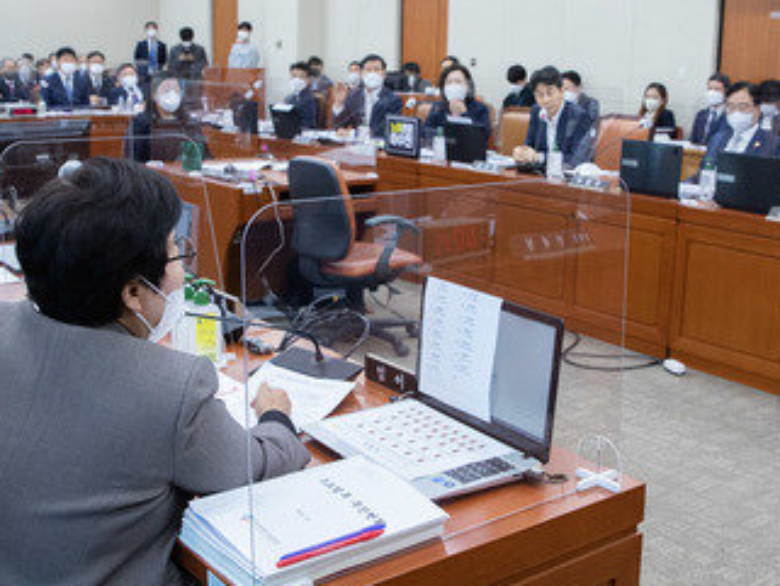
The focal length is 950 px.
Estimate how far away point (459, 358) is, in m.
1.82
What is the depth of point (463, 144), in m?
5.86
